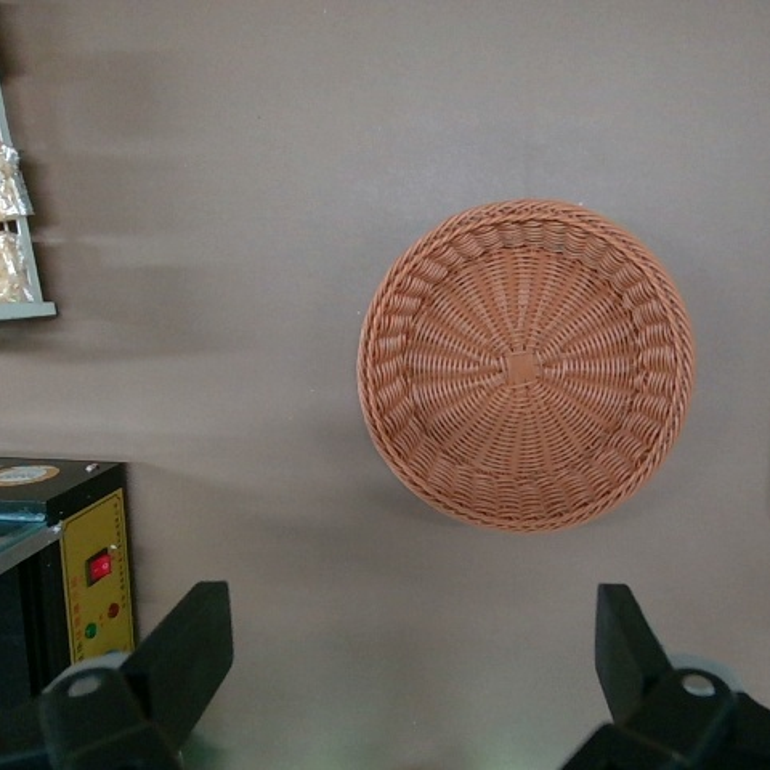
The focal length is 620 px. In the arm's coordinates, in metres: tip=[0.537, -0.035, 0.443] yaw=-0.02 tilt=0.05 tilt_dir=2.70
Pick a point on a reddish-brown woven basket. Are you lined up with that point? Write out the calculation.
Reddish-brown woven basket: at (526, 356)
Going straight down, the gripper lands at: (469, 382)
Error right in the picture ≈ 0.054 m
Error up in the picture ≈ 0.024 m
Picture right, in the arm's axes = (cos(yaw), sin(yaw)) = (cos(-0.02), sin(-0.02)) = (1.000, -0.020)
Picture up, in the arm's axes = (-sin(yaw), cos(yaw)) = (0.020, 1.000)
Move = error right × picture right + error up × picture up = 0.054 × (1.000, -0.020) + 0.024 × (0.020, 1.000) = (0.054, 0.023) m
New position = tip + move = (0.537, -0.035) + (0.054, 0.023) = (0.591, -0.012) m
Length of the move = √(0.054² + 0.023²) = 0.059 m
Lined up (within 0.02 m)? 0.059 ≥ 0.02, so no
